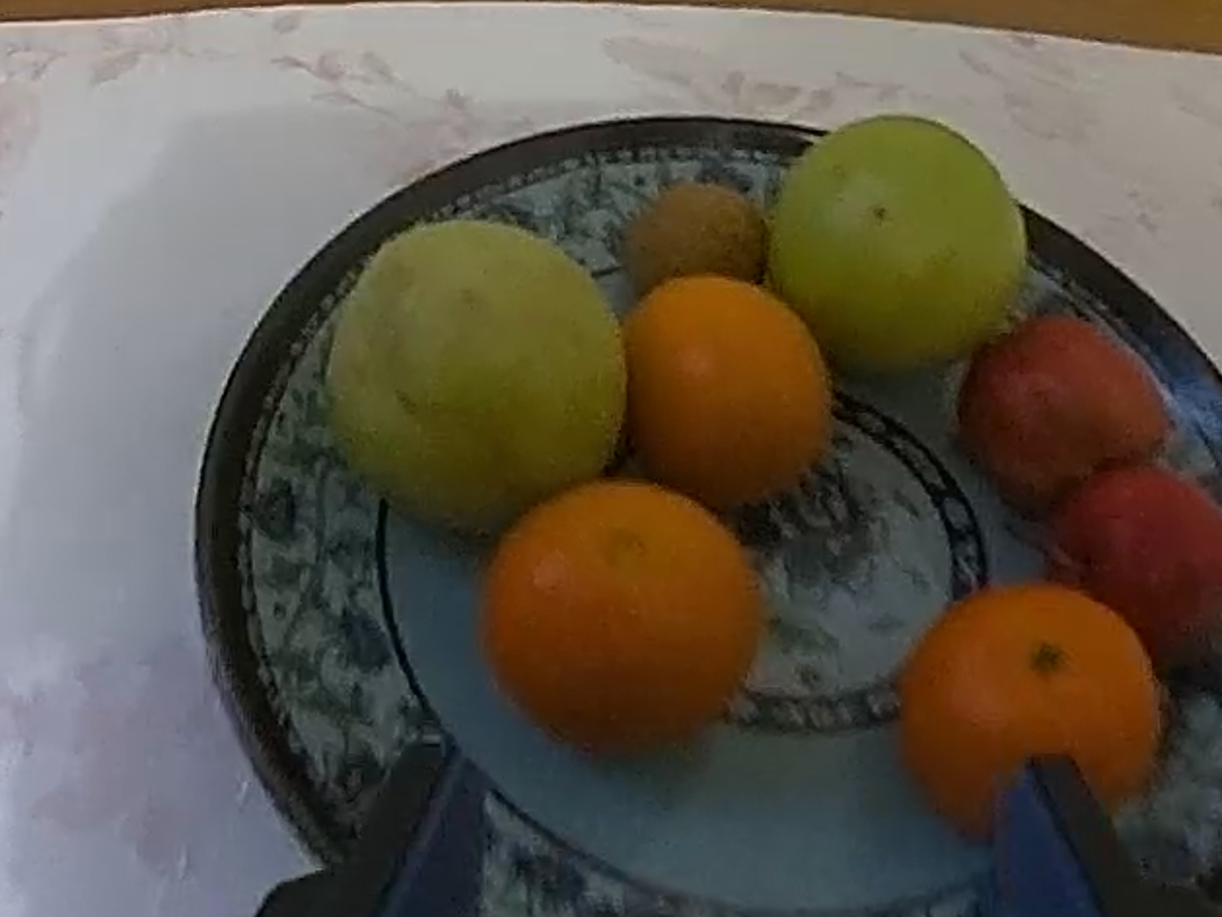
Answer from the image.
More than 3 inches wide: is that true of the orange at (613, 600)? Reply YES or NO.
NO
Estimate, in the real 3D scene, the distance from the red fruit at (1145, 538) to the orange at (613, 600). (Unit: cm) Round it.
Estimated: 8 centimetres.
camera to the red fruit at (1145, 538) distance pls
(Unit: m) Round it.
0.16 metres from the camera.
